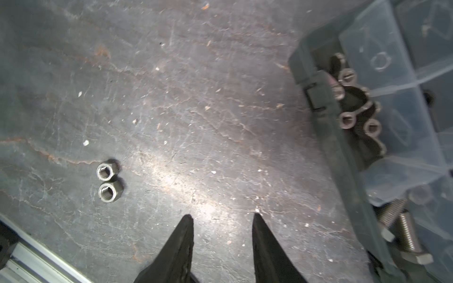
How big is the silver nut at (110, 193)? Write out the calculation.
Actual size ≈ 2.4 cm
Opposite edges: (109, 182), (112, 202)
Apparent size = √((112 − 109)² + (202 − 182)²) = 20 px
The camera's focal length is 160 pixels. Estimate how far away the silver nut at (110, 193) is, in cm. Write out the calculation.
Distance = focal length × actual size ÷ apparent size = 160 × 2.4 ÷ 20 = 19.2 cm
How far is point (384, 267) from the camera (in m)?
0.159
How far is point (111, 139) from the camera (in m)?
0.207
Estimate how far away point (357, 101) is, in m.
0.168
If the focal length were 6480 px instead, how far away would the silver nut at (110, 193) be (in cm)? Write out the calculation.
Distance = focal length × actual size ÷ apparent size = 6480 × 2.4 ÷ 20 = 777.6 cm
